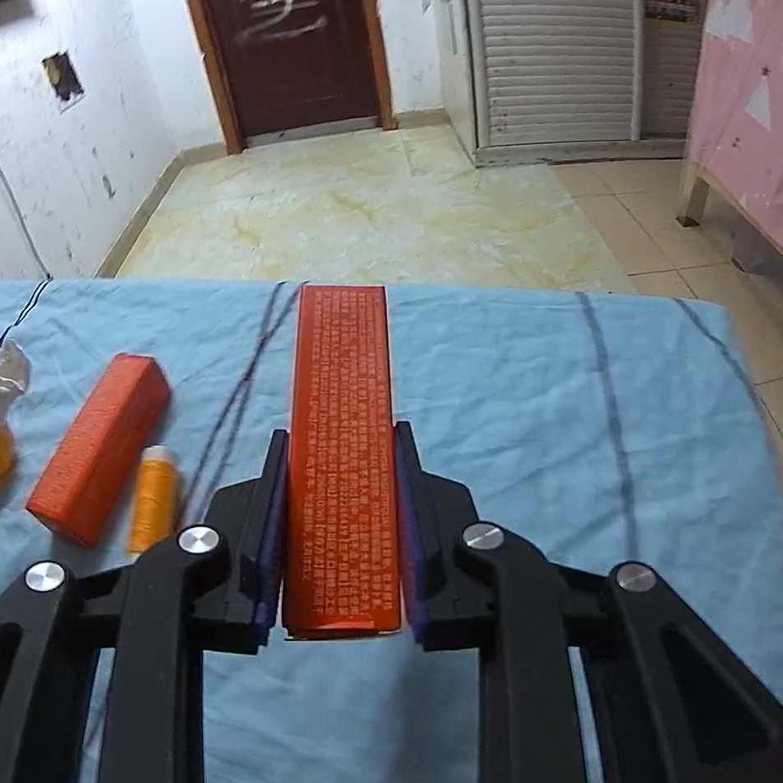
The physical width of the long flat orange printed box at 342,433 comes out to 2.3 cm.
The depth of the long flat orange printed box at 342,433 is 11.0 cm.
